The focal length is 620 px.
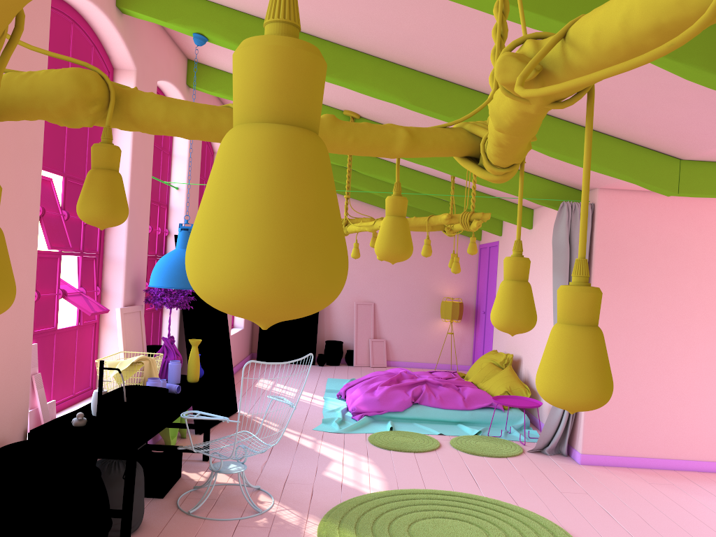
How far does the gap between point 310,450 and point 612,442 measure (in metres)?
3.20

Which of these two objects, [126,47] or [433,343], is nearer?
[126,47]

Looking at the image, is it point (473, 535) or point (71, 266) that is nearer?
point (473, 535)

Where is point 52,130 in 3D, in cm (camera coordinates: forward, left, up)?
(439, 216, 103)

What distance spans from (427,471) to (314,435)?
1.56 m

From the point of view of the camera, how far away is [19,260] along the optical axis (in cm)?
365

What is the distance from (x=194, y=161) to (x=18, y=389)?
416 cm

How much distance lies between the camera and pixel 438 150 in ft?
5.18

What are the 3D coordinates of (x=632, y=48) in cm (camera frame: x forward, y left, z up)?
(68, -30, 25)

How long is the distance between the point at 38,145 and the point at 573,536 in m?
4.61

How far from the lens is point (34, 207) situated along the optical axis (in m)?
3.78

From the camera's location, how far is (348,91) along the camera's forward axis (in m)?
6.02

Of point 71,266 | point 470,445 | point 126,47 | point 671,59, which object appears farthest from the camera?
point 470,445

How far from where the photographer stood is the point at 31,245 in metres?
3.76

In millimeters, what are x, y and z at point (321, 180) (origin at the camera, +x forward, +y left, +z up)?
(370, 22, 57)

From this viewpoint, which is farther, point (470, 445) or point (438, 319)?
point (438, 319)

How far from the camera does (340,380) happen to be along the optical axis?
1063cm

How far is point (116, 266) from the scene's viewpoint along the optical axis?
211 inches

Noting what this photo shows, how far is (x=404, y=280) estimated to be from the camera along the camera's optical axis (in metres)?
12.6

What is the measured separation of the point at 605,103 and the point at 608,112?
0.17m

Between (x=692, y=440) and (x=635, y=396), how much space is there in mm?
770

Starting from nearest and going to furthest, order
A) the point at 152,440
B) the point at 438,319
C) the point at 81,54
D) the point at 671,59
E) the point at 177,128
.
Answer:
the point at 177,128 → the point at 671,59 → the point at 81,54 → the point at 152,440 → the point at 438,319

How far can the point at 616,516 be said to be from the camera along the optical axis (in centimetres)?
515
